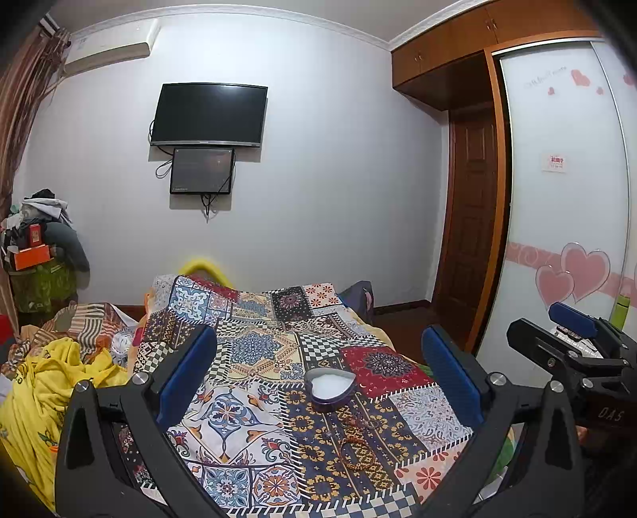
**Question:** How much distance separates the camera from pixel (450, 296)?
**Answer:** 203.3 cm.

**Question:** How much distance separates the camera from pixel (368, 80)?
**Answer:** 160.9 cm.

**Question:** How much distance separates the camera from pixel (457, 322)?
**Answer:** 189.0 cm.

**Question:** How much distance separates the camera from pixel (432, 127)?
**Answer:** 193.7 cm.

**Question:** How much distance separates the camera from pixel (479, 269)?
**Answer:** 171.5 cm.

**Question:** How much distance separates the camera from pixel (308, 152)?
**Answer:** 159.1 cm.

